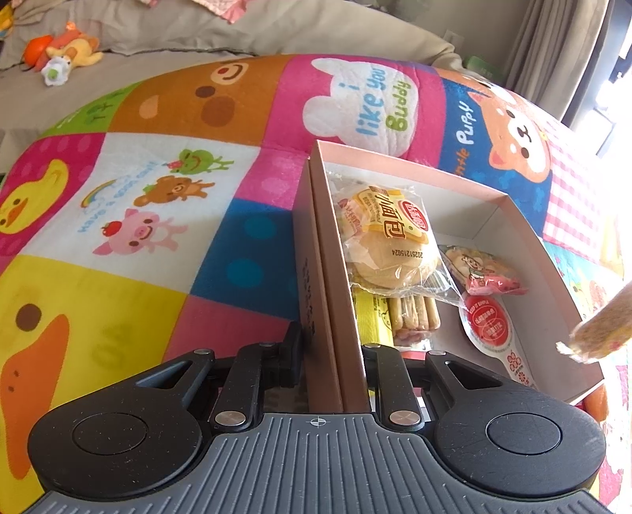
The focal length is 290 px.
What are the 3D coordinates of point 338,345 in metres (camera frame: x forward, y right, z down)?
(0.103, 0.007, 0.030)

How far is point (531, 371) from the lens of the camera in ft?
0.59

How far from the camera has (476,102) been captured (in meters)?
0.32

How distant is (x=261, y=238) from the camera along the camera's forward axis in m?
0.20

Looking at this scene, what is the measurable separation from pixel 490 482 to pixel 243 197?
234 mm

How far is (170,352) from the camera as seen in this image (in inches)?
5.43

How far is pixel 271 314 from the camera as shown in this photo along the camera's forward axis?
17.1 cm

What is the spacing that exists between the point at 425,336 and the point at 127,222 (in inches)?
9.10

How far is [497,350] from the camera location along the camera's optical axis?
0.18 meters

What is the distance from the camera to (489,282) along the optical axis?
200 millimetres

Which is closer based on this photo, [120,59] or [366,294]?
[366,294]

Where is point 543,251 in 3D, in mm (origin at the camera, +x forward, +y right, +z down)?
(195, 188, -9)

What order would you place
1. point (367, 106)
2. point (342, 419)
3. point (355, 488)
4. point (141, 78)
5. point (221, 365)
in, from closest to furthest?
point (355, 488), point (342, 419), point (221, 365), point (367, 106), point (141, 78)

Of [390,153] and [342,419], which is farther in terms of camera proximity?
[390,153]

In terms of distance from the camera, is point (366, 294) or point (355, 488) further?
point (366, 294)

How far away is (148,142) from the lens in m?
0.27

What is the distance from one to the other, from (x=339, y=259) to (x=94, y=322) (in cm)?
14.6

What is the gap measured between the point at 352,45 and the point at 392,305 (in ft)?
2.91

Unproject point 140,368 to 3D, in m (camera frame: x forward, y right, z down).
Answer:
(0.126, -0.094, 0.056)

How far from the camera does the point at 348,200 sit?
0.18 m

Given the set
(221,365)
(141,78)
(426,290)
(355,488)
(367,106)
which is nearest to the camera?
(355,488)

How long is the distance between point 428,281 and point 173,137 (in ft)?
0.94

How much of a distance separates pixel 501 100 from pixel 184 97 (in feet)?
1.44
